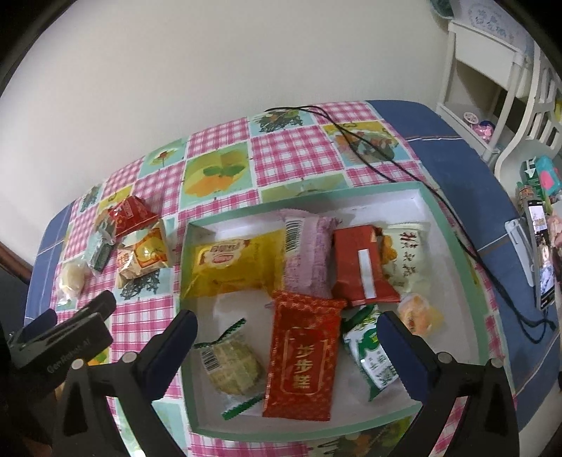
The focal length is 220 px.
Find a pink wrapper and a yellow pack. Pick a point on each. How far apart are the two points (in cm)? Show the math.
Pink wrapper: pixel (309, 257), depth ≈ 18.6 cm
Yellow pack: pixel (235, 264), depth ≈ 17.9 cm
Offset across the image ≈ 6.3 cm
Depth offset = 18.6 − 17.9 = 0.7 cm
Total distance = √(offset across the image² + depth offset²) = √(6.3² + 0.7²) = 6.3 cm
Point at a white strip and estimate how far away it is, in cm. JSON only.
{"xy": [362, 267], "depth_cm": 17.6}
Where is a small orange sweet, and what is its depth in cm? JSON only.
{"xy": [418, 313], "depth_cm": 15.3}
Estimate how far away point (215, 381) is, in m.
0.159
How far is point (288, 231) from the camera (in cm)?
20.7
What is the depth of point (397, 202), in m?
0.238
